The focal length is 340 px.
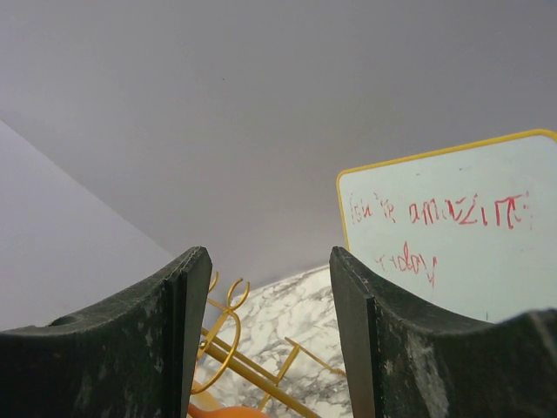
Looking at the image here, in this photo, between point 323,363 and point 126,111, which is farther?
point 126,111

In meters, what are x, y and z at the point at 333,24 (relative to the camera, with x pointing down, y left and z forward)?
(-0.277, -0.078, 0.502)

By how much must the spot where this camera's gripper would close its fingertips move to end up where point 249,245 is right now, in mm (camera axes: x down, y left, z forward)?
(70, 79, 761)

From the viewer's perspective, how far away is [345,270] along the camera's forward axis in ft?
0.370

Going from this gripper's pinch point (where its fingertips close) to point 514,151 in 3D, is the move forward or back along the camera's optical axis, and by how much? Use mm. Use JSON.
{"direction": "forward", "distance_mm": 229}

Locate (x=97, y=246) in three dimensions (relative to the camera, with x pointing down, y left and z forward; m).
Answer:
(0.090, 0.481, 0.889)

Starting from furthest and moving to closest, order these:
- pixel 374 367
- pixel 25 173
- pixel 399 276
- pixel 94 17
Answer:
pixel 25 173 > pixel 94 17 > pixel 399 276 > pixel 374 367

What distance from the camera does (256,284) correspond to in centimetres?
102.8

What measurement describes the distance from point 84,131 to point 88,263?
328mm

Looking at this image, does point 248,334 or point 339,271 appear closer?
point 339,271

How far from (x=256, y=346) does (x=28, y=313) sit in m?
0.508

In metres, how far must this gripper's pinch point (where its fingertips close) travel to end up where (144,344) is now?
0.075

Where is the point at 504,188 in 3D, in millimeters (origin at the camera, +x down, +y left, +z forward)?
(-27, -261, 395)

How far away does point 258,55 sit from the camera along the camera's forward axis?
0.558 meters

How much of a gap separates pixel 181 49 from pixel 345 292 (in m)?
0.593

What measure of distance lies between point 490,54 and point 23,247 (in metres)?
0.978

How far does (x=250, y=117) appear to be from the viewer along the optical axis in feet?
2.112

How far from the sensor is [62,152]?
84.5 cm

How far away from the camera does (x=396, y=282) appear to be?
55.5 centimetres

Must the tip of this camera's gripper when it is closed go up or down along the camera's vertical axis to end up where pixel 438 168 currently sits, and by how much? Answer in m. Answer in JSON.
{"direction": "up", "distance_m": 0.078}

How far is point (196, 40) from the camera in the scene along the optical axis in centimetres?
56.5

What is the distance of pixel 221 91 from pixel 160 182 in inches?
12.46

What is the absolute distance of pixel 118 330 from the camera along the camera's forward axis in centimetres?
6.8

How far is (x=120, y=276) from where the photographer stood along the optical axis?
90.4 cm

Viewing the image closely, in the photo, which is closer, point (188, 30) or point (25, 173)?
point (188, 30)

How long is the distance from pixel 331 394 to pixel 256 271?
1.475ft

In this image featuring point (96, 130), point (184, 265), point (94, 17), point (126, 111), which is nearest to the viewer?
point (184, 265)
